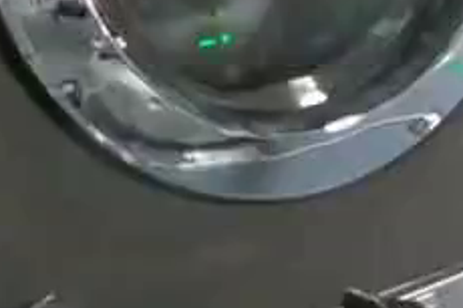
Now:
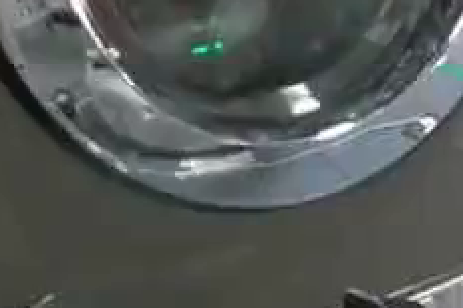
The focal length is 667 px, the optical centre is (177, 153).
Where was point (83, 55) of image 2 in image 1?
[90, 45]
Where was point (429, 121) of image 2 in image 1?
[434, 118]
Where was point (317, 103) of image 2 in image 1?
[323, 96]
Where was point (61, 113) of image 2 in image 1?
[68, 103]
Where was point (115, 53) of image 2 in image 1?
[123, 43]
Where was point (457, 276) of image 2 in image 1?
[458, 273]
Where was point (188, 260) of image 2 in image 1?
[191, 252]
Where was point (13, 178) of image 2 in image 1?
[18, 167]
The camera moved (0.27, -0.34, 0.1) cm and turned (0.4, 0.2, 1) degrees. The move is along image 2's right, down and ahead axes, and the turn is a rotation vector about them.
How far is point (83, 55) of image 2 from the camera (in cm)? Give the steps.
In image 1: (90, 45)
Lens distortion: small
Without the rotation = (90, 45) rotated by (-0.4, -0.2, -1) degrees = (86, 51)
Shift in y = 51 − 55 = -4 px, too small to triangulate
Depth by eye ≈ 53.6 cm
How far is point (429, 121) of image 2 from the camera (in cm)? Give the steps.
In image 1: (434, 118)
Lens distortion: small
Without the rotation = (434, 118) rotated by (-0.4, -0.2, -1) degrees = (431, 118)
Shift in y = 118 − 121 = -3 px, too small to triangulate
Depth by eye ≈ 66.2 cm
